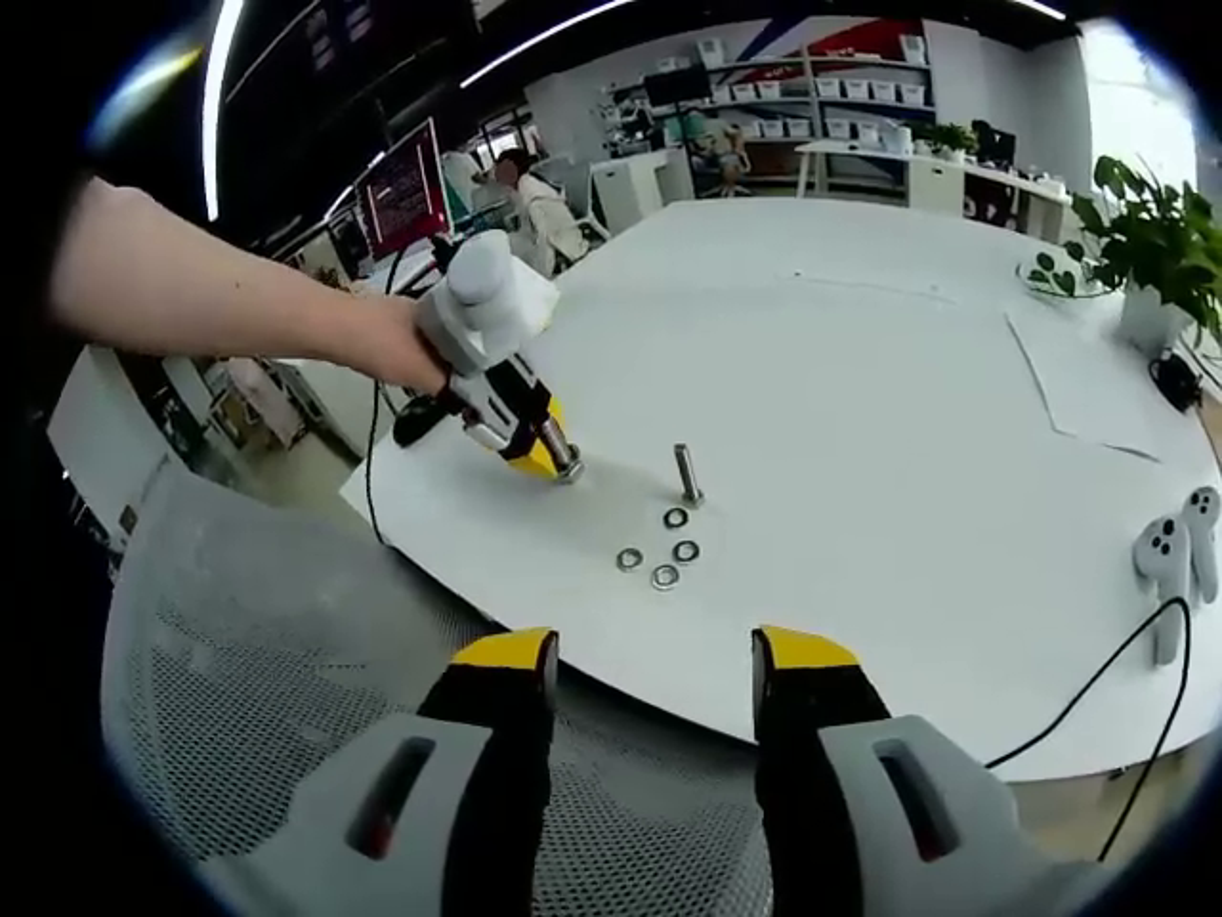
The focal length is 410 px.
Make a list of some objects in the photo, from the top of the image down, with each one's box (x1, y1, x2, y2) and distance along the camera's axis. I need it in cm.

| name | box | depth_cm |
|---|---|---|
| white desk | [372, 199, 1220, 779] | 33.8 |
| metal ring washer | [672, 541, 701, 564] | 28.6 |
| metal ring washer | [651, 564, 680, 590] | 27.5 |

